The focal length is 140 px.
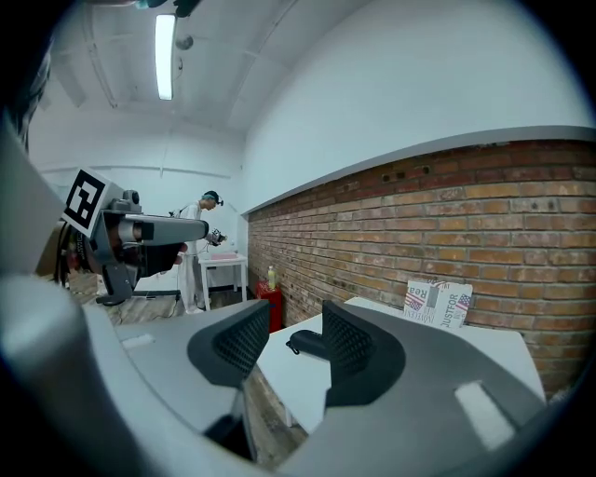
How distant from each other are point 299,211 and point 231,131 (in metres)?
2.551

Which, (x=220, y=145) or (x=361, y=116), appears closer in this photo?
(x=361, y=116)

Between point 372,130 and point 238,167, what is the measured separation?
2.592 metres

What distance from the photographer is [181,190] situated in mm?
1951

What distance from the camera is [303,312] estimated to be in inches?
43.98

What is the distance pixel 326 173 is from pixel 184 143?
280.0cm

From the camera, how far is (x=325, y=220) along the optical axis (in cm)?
95.1

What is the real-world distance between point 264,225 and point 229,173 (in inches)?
56.83

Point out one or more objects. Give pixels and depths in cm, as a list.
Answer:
- case [304, 343]: 33.0 cm

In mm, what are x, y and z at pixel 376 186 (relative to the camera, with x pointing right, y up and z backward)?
(401, 234, -650)

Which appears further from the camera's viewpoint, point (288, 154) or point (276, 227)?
point (276, 227)

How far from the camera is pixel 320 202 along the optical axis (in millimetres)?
986

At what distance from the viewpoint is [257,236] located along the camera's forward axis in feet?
6.719

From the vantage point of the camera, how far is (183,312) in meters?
1.454

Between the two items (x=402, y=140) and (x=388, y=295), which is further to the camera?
(x=388, y=295)

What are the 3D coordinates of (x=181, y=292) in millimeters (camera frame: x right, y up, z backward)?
(-1513, -771, -1428)

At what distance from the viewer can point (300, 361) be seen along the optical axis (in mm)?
300

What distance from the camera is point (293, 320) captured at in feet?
4.034
